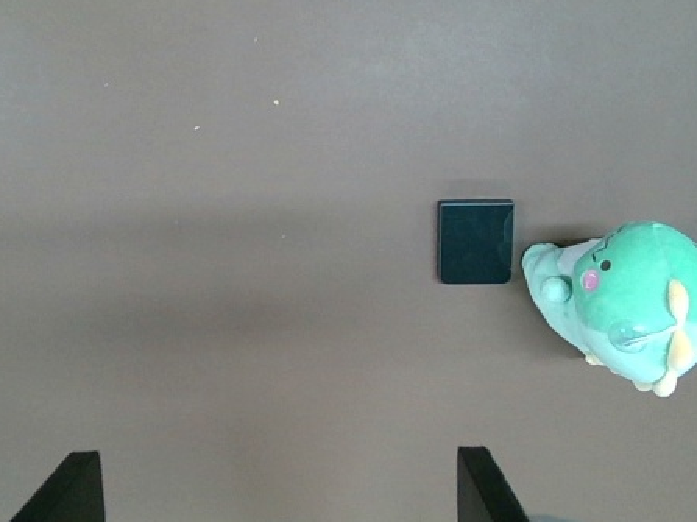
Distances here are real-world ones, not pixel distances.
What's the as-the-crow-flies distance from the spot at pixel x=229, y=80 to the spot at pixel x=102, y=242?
21.3 cm
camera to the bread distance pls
bread not found
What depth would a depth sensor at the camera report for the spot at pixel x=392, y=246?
61.0 cm
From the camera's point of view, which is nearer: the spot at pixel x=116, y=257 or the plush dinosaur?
the plush dinosaur
